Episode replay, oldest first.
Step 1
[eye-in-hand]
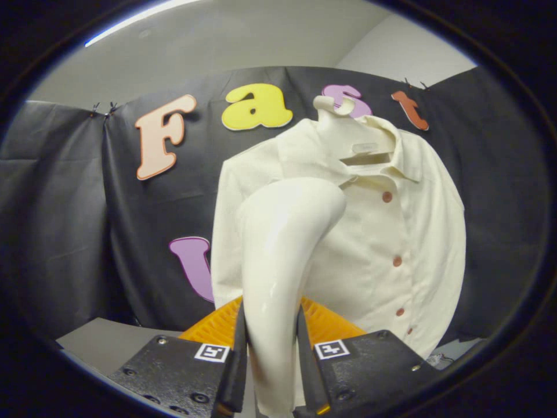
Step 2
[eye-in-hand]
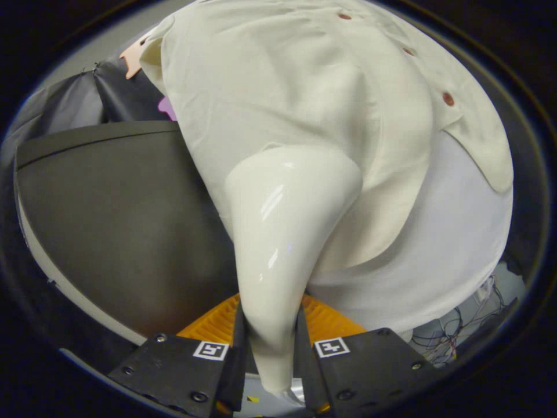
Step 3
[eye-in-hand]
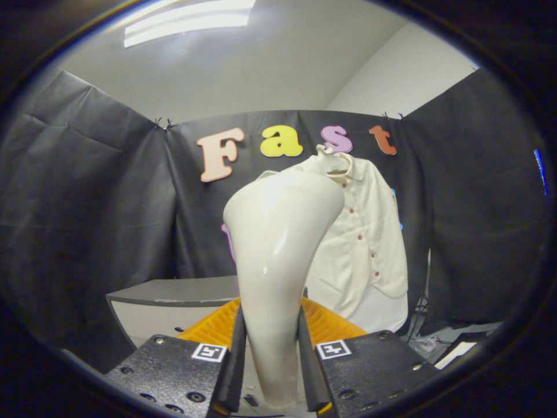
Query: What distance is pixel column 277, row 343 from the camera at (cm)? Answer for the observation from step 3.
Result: 8.9 cm
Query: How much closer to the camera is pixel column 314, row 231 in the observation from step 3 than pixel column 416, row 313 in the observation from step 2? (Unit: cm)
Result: 5.1 cm
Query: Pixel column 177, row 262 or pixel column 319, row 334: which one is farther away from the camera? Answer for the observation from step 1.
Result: pixel column 177, row 262
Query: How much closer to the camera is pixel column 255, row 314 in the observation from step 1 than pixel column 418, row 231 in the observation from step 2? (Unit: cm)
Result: 7.3 cm
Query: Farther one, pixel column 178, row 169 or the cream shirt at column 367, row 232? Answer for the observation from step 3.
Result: pixel column 178, row 169
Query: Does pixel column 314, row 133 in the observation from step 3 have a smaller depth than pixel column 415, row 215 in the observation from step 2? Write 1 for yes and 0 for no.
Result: 0
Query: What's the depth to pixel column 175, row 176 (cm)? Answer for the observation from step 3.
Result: 84.2 cm
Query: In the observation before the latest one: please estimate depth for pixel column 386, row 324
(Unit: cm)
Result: 17.5 cm
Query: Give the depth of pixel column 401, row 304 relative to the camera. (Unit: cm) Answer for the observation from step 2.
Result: 17.3 cm
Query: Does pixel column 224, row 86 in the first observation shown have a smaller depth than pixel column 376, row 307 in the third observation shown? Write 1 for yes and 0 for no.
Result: 0
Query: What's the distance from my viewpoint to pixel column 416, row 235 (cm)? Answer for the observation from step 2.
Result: 17.2 cm
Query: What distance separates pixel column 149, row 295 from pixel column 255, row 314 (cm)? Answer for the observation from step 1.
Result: 66.6 cm
